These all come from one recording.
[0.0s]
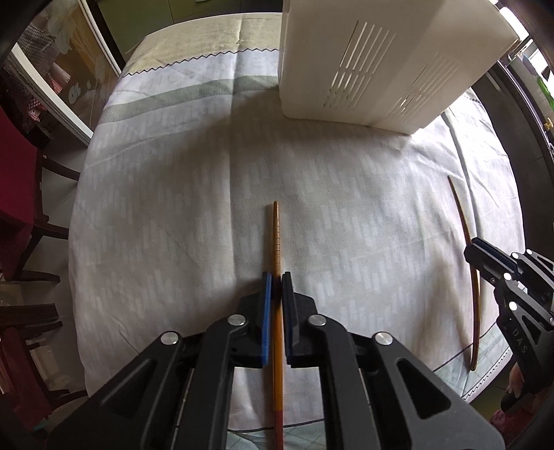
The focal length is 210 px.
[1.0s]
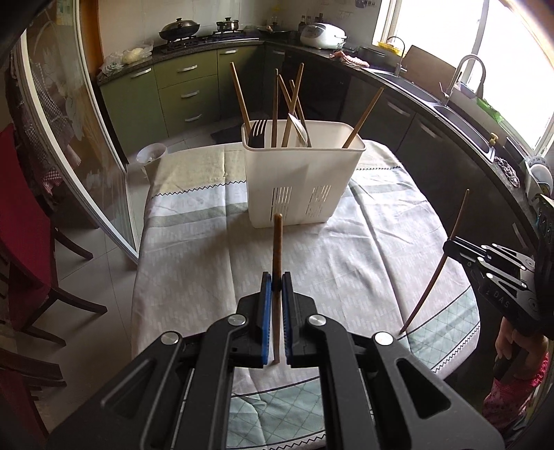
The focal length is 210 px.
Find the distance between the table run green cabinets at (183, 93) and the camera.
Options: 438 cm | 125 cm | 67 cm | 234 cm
125 cm
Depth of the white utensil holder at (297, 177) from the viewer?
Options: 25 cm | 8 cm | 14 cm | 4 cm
25 cm
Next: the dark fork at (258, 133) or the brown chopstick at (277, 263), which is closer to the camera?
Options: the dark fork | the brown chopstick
the brown chopstick
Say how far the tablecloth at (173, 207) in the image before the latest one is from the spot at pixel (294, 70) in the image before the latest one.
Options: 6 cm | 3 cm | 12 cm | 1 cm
12 cm
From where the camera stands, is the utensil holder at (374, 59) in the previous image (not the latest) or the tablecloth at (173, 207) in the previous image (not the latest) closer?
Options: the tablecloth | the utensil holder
the utensil holder
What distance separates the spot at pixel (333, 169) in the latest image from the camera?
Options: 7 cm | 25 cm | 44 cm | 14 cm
25 cm
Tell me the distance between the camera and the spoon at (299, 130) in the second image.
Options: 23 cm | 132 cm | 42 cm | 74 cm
23 cm
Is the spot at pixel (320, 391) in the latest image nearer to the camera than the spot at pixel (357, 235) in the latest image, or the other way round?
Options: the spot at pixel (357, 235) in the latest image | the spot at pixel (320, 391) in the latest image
the spot at pixel (320, 391) in the latest image
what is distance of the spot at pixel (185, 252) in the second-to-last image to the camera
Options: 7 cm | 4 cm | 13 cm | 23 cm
13 cm
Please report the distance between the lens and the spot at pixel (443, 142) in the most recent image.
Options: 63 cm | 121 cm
63 cm
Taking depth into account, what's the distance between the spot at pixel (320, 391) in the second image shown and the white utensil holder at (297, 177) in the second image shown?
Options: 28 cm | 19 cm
28 cm
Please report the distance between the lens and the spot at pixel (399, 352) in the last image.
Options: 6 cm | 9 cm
6 cm
